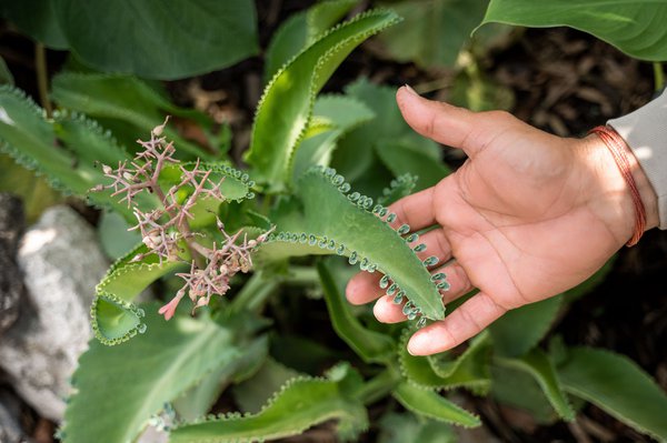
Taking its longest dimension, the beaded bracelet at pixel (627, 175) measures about 6.4 cm.
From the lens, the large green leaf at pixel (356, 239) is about 58.5 cm away.
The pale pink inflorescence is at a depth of 58.9 cm.
